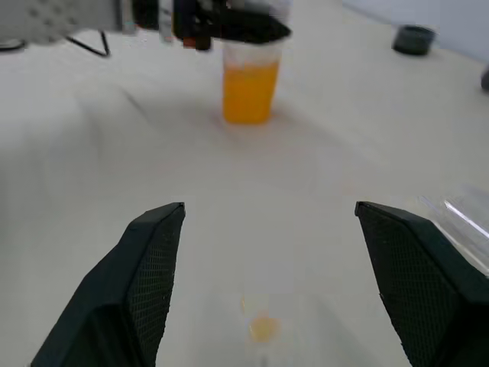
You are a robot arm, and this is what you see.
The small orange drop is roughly 1.8 centimeters across.
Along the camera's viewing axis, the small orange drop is 18.3 centimeters out.
